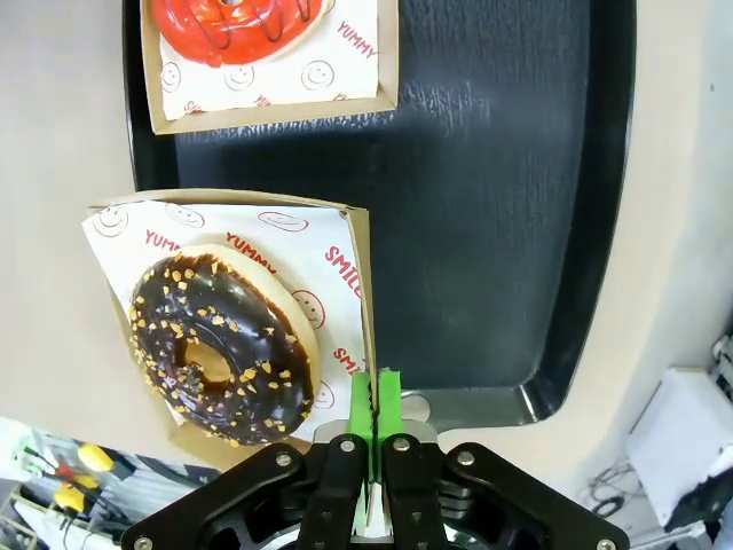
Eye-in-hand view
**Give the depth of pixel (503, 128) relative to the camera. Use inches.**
8.7 inches or so.

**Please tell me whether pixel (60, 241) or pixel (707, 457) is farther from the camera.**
Looks like pixel (707, 457).

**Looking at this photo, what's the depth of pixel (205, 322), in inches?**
I'd say 5.4 inches.

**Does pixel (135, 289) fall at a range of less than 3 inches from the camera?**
No

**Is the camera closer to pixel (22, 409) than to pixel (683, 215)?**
No

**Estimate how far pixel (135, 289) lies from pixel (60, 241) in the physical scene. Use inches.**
About 7.6 inches.

